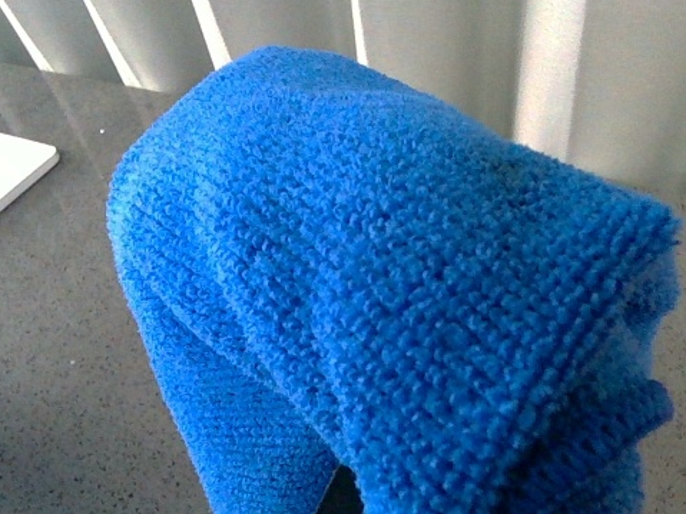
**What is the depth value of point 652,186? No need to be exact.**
It's about 45 cm away.

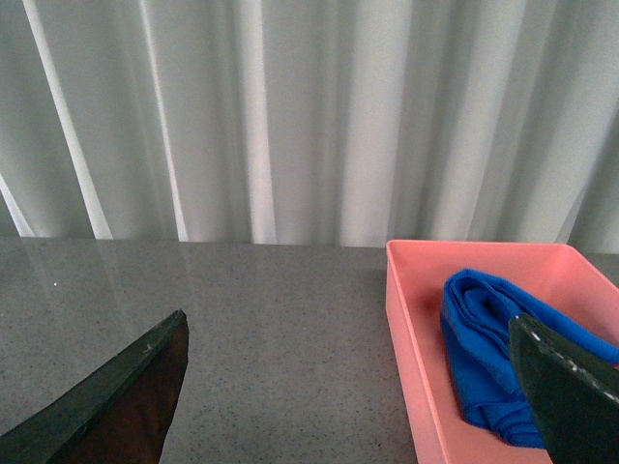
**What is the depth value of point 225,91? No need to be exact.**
It's about 61 cm away.

